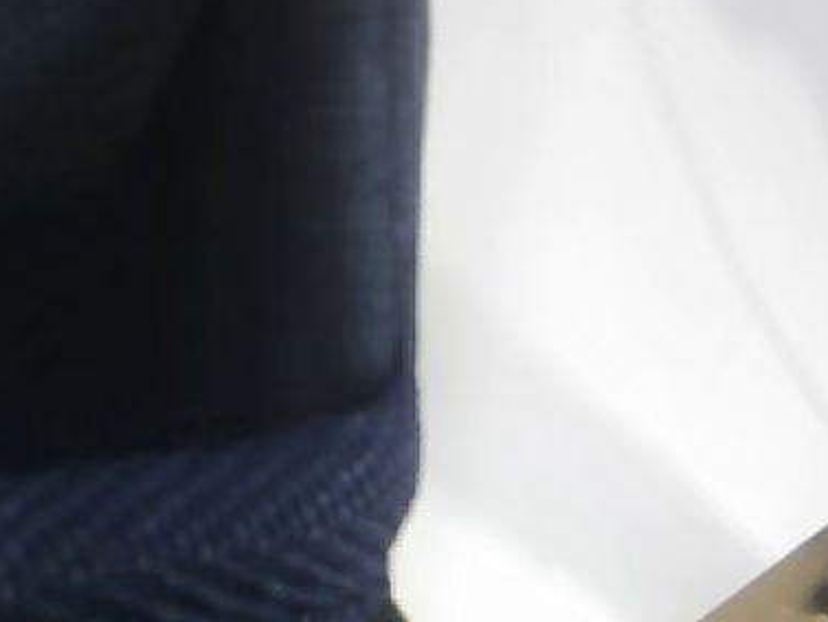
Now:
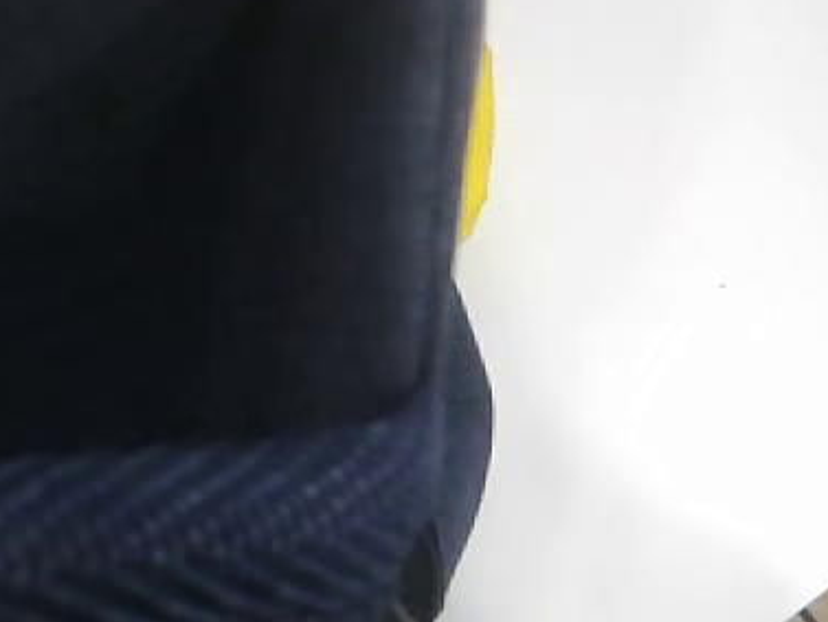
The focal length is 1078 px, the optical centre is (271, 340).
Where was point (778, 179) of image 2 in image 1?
[611, 263]
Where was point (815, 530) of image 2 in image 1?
[625, 607]
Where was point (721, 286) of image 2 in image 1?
[551, 363]
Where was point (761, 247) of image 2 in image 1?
[591, 328]
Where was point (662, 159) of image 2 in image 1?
[502, 235]
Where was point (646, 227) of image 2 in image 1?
[483, 301]
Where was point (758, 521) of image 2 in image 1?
[572, 596]
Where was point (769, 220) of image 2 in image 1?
[600, 303]
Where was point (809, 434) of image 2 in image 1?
[625, 512]
